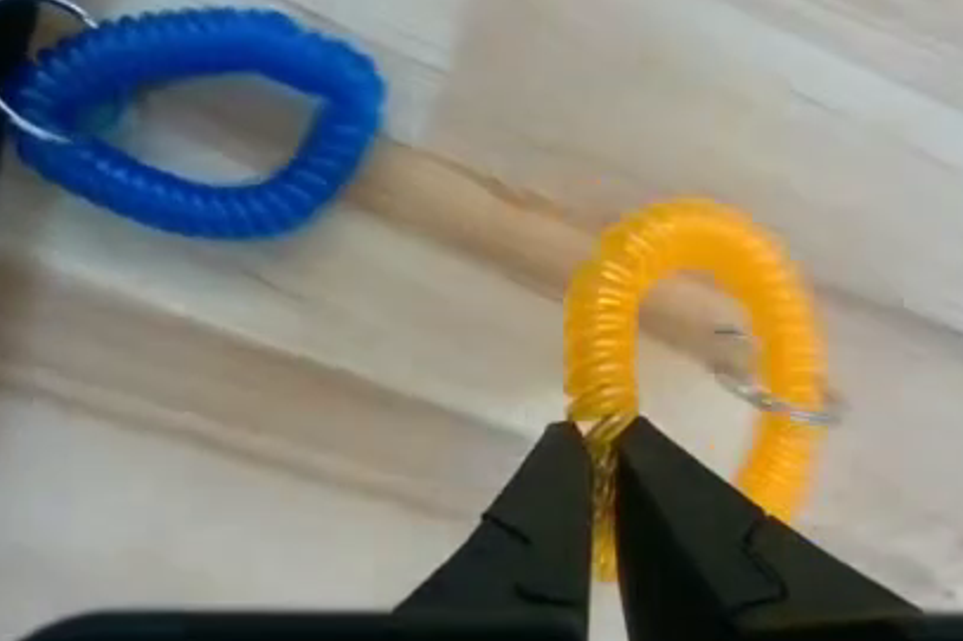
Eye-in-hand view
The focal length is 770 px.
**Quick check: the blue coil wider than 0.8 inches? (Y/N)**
Y

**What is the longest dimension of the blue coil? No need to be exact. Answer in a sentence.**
The estimated length of the blue coil is 2 inches.

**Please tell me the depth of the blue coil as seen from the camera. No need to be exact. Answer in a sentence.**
The distance between the lens and the blue coil is 5 inches.

